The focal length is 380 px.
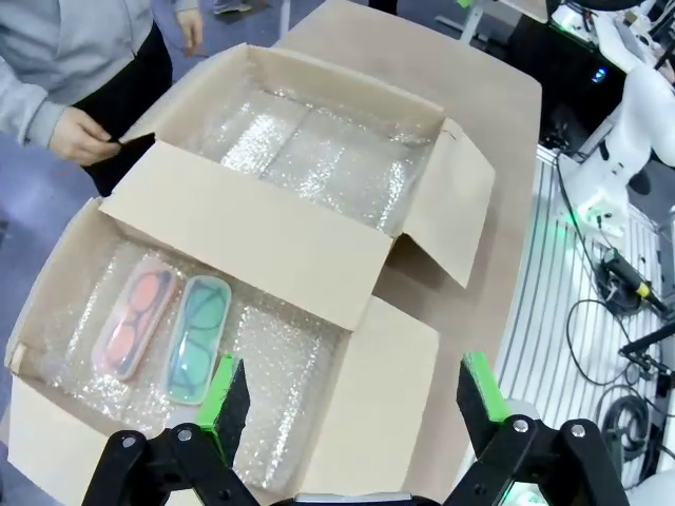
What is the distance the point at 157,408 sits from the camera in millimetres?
415

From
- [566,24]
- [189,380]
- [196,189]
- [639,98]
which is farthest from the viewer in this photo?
[566,24]

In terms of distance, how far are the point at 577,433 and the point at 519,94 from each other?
0.911m

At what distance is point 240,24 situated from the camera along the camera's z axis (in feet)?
7.098

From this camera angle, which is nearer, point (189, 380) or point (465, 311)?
point (189, 380)

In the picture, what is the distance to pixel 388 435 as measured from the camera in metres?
0.365

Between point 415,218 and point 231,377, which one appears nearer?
point 231,377

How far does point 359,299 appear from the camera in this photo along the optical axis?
1.410ft

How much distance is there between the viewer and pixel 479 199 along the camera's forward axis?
53.8 centimetres

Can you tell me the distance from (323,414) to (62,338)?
0.373 metres

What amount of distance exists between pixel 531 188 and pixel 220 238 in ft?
1.844

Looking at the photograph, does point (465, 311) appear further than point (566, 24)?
No

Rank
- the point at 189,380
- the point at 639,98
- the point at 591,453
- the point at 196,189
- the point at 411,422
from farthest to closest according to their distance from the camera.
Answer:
the point at 639,98
the point at 196,189
the point at 189,380
the point at 411,422
the point at 591,453

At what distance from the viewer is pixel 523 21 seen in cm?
167.1

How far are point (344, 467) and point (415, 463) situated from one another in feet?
0.472

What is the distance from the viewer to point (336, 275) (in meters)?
0.437

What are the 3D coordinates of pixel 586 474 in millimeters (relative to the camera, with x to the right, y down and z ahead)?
(60, 52, 67)

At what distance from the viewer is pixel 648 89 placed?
549mm

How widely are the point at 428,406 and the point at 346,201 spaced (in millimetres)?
317

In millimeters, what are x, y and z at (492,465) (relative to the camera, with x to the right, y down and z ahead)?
(37, 50, 77)

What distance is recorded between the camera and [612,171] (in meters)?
0.707

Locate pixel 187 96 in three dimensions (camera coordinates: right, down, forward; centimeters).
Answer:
(-22.4, -24.3, 50.6)

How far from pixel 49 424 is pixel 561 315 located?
0.896 metres
